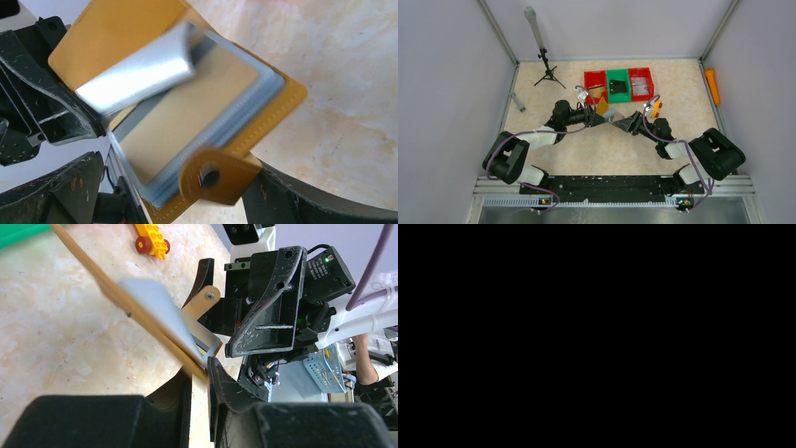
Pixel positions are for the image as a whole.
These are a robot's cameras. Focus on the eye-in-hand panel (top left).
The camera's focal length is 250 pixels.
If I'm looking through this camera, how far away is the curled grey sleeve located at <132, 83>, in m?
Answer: 0.148 meters
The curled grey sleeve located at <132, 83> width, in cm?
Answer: 3.0 centimeters
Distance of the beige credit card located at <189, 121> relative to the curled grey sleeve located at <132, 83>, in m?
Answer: 0.043 meters
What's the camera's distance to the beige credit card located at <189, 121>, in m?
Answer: 0.132 meters
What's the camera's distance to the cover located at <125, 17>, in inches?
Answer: 6.6 inches
